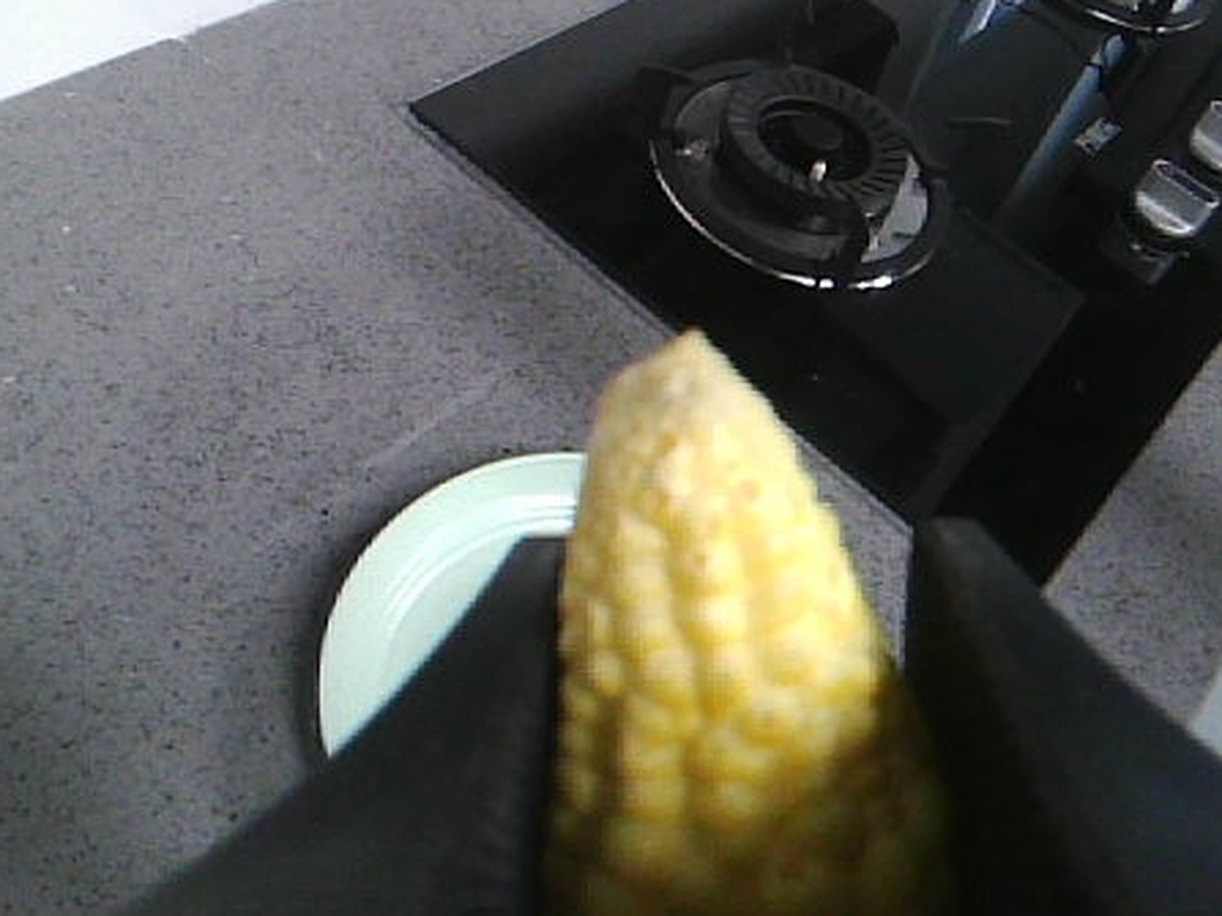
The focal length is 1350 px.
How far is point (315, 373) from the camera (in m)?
0.59
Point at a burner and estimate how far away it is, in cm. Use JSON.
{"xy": [788, 165], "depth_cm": 73.1}
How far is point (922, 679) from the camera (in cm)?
10.2
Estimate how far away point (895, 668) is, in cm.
9.5
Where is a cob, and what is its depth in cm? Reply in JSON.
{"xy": [747, 816], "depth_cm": 8.4}
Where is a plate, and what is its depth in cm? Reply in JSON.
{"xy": [419, 575], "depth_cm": 52.2}
